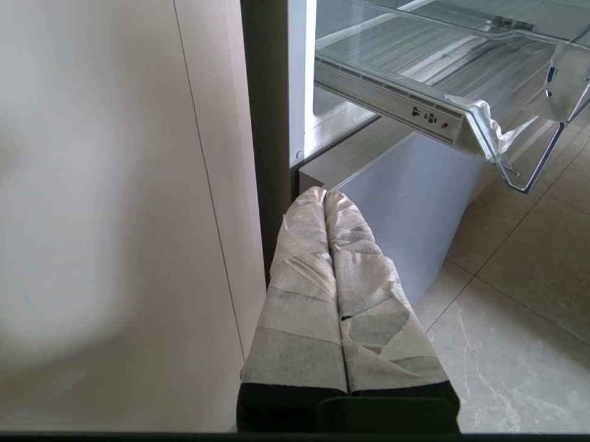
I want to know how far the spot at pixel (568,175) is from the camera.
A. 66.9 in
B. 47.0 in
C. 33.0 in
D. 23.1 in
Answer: A
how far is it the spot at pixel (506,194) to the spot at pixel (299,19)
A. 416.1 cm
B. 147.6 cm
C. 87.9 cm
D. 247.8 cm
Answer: B
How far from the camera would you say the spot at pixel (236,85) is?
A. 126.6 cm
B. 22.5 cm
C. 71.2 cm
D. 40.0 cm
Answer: D
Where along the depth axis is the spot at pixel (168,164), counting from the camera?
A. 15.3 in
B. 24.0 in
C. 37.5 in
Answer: A
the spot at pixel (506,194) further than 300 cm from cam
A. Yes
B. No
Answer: B
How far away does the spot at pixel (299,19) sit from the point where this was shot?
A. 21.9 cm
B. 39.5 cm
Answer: B
